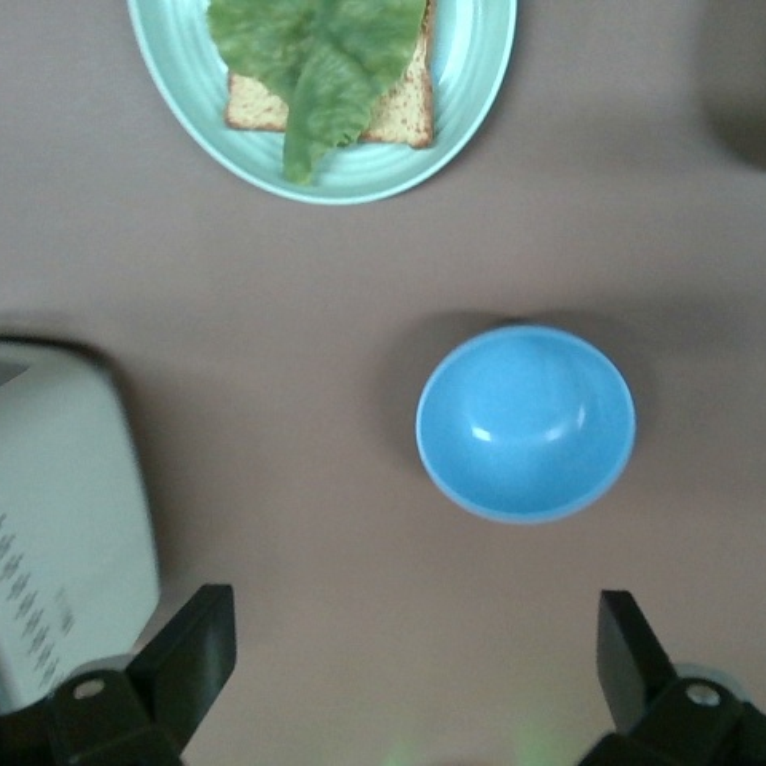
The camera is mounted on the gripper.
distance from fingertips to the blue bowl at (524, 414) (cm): 27.6
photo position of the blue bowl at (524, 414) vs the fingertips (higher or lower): higher
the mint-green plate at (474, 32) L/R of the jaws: right
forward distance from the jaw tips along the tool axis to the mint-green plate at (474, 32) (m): 0.188
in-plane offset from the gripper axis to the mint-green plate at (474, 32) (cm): right 2.0; up 23.9
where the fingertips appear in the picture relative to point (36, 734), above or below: above
